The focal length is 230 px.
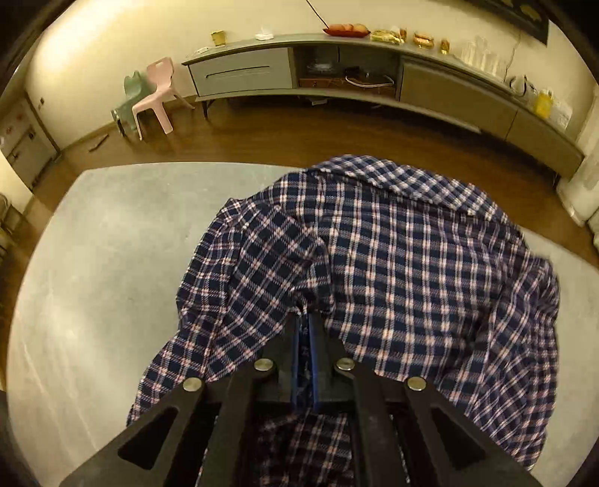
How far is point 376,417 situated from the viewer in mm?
51

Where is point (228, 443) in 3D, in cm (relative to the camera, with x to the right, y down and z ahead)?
(-1.9, 4.8, 4.3)

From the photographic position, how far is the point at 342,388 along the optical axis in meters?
0.070

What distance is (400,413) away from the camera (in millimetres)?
61

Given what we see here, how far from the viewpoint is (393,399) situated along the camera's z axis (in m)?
0.063

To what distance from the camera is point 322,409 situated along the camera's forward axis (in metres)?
0.066

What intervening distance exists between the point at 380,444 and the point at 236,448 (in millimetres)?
37

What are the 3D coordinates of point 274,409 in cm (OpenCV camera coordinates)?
(-0.9, 5.2, 6.6)

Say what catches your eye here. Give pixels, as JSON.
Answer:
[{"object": "grey table", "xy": [112, 262]}, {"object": "shirt", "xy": [412, 262]}, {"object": "long low cabinet", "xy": [337, 71]}, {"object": "pink chair", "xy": [157, 97]}]

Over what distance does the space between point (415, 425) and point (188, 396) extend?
2.83 inches

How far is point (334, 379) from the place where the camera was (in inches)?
2.93

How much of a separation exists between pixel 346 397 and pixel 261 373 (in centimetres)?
3.1

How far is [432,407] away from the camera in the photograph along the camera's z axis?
5.3 cm

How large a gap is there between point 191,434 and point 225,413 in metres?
0.014

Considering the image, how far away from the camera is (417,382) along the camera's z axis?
6.5 cm
